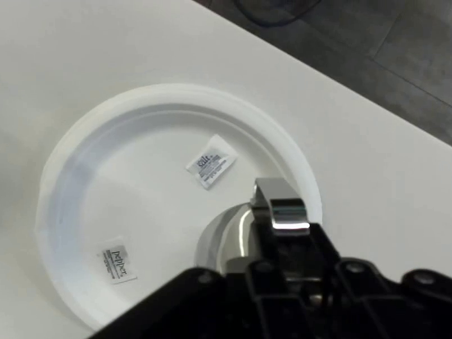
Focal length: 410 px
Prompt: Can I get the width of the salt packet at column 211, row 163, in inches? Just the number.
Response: 0.9

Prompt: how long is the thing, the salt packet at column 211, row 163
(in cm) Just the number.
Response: 3.8

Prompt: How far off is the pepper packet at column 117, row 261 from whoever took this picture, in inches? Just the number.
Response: 13.8

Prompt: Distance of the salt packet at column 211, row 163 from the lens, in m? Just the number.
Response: 0.327

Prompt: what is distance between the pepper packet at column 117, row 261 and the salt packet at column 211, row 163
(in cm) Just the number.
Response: 11.6

